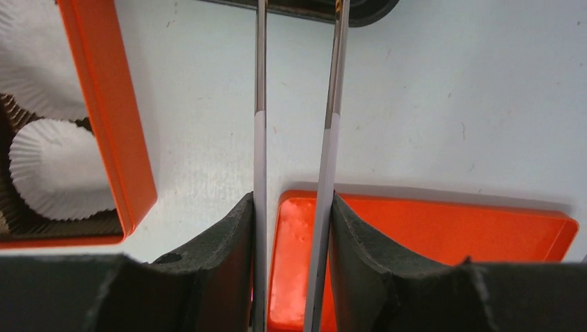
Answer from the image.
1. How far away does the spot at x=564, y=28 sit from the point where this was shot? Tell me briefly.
About 24.9 cm.
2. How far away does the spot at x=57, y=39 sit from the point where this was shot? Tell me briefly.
About 22.6 cm.
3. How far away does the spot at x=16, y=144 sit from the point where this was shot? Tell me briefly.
About 24.0 cm.
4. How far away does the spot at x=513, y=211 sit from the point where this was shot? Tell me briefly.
About 31.5 cm.
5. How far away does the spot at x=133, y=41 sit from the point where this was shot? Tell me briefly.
About 23.7 cm.
